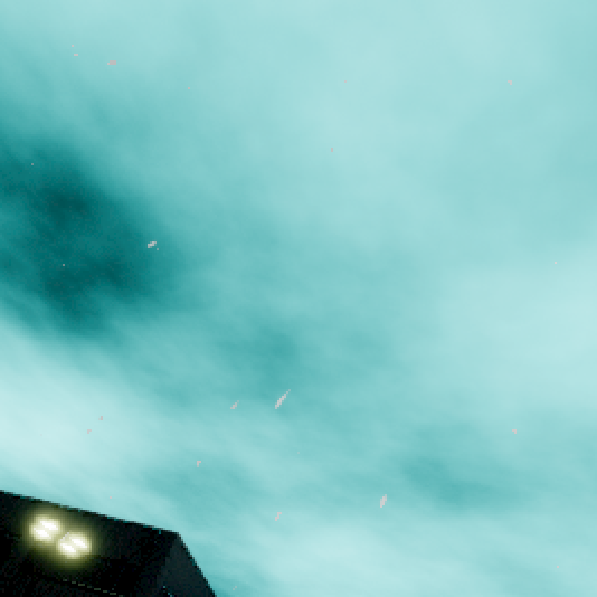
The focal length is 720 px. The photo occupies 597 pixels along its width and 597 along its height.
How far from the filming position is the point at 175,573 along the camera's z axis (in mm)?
36923

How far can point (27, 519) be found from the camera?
38.9 meters

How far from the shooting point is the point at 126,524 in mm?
37547

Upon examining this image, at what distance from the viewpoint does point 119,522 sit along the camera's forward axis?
1485 inches

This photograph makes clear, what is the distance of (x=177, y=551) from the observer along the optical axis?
3654 centimetres
